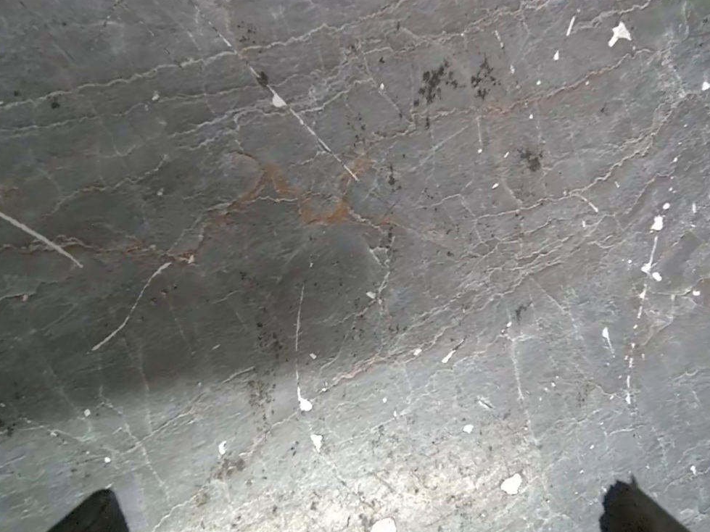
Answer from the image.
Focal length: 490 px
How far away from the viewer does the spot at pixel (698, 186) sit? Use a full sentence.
Measured from the camera, the spot at pixel (698, 186) is 19.9 cm away.
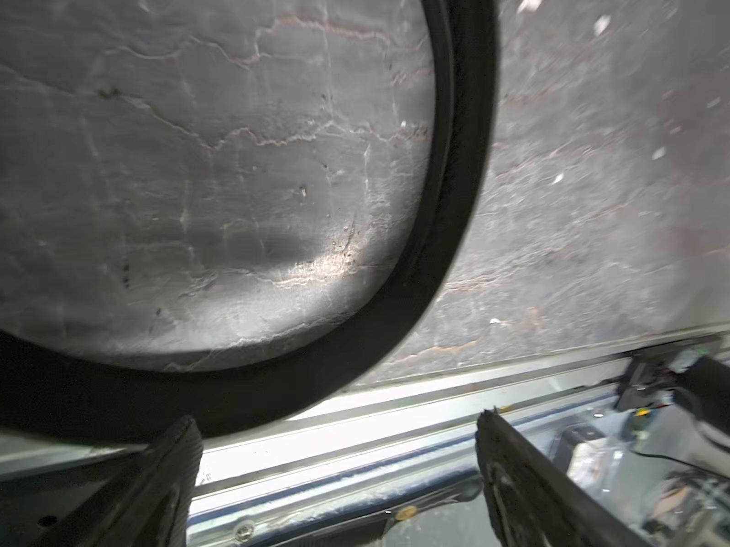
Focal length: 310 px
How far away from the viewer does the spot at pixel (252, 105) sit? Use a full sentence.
Measured from the camera, the spot at pixel (252, 105) is 10.4 cm away.
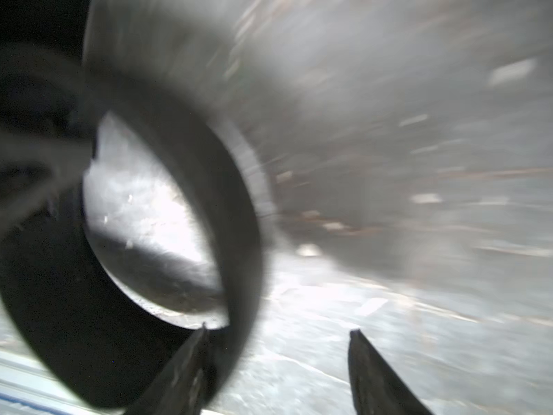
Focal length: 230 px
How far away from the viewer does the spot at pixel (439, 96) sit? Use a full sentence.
Measured from the camera, the spot at pixel (439, 96) is 8.4 cm away.
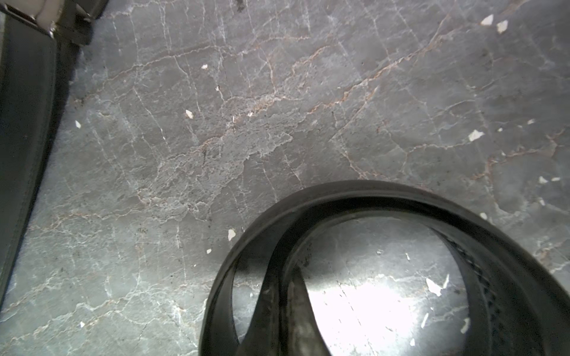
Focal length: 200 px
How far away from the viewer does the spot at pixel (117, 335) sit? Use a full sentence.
Measured from the camera, the spot at pixel (117, 335) is 11.6 cm away.
